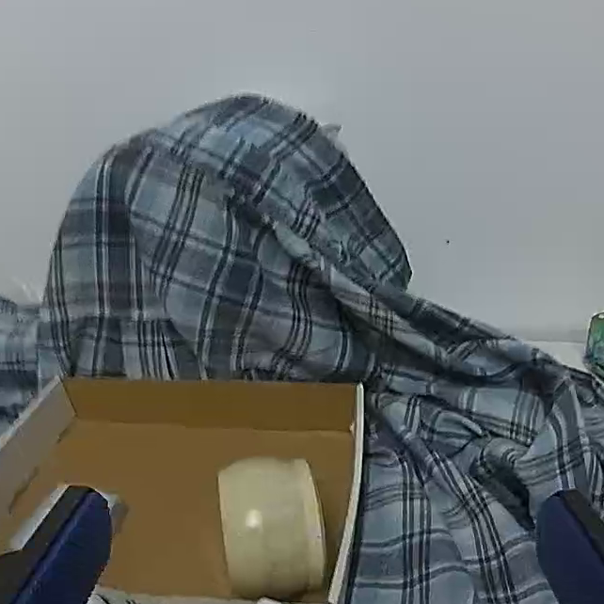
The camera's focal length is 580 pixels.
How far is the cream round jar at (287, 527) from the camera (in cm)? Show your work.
Actual size ≈ 4.6 cm
Edges: (222, 534), (323, 524)
Size in pixels = √((323 − 222)² + (534 − 524)²) = 101 px
Distance = focal length × actual size ÷ size in pixels = 580 × 4.6 ÷ 101 = 26.4 cm
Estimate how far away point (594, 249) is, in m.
0.489
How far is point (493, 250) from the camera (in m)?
0.504
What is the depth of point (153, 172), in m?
0.367
